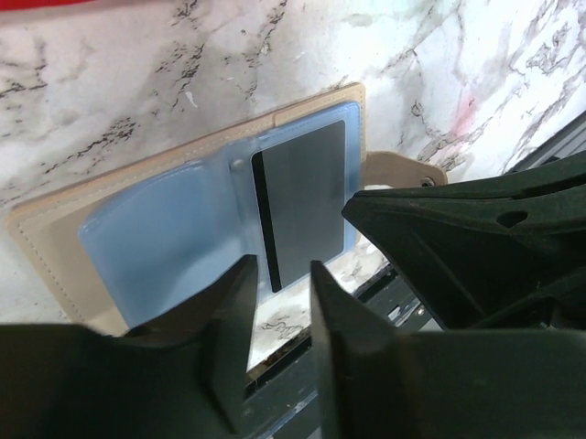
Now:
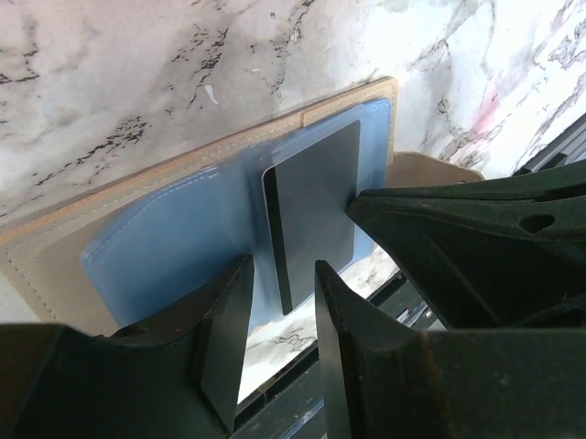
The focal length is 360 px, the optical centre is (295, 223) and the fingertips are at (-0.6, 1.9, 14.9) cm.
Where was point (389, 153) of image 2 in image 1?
[362, 152]
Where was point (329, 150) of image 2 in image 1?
[301, 148]
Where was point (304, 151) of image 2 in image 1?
[276, 147]
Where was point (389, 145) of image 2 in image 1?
[361, 145]
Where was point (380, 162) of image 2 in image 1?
[354, 160]
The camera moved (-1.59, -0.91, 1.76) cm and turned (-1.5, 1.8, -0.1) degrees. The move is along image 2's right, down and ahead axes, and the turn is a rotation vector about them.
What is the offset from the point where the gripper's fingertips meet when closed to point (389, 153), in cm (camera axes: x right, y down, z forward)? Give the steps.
Match in image 1: (362, 152)
Lens distortion: small
Without the rotation = (362, 152) rotated by (1.5, -1.8, 0.1) degrees = (351, 143)
Shift in x = 351 − 389 = -38 px
Pixels from centre = 351 − 295 = 56 px
Depth = (focal length × move right − pixels from centre × move ahead) ÷ shift = (360 × (-1.59) − 56 × 1.76) ÷ (-38) = (-572.4 − 98.56) ÷ (-38) = -670.96 ÷ (-38) = 17.7 cm
Right of the camera = (x − centre x) × depth ÷ focal length = (389 − 295) × 17.7 ÷ 360 = 4.6 cm
Down from the camera = (y − centre y) × depth ÷ focal length = (153 − 223) × 17.7 ÷ 360 = -3.4 cm
Offset = (right, down, depth) − fingertips = (4.6, -3.4, 17.7) − (-0.6, 1.9, 14.9) = (5.2, -5.3, 2.8) cm
Between the fingers? no
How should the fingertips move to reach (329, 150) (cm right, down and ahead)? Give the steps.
Match in image 1: (301, 148)
Lens distortion: small
Without the rotation = (301, 148) rotated by (1.5, -1.8, 0.1) degrees = (290, 138)
Shift in x = 290 − 329 = -39 px
Pixels from centre = 290 − 295 = -5 px
Depth = (focal length × move right − pixels from centre × move ahead) ÷ shift = (360 × (-1.59) − (-5) × 1.76) ÷ (-39) = (-572.4 − (-8.8)) ÷ (-39) = -563.6 ÷ (-39) = 14.5 cm
Right of the camera = (x − centre x) × depth ÷ focal length = (329 − 295) × 14.5 ÷ 360 = 1.4 cm
Down from the camera = (y − centre y) × depth ÷ focal length = (150 − 223) × 14.5 ÷ 360 = -2.9 cm
Offset = (right, down, depth) − fingertips = (1.4, -2.9, 14.5) − (-0.6, 1.9, 14.9) = (2.0, -4.8, -0.4) cm
Between the fingers? no
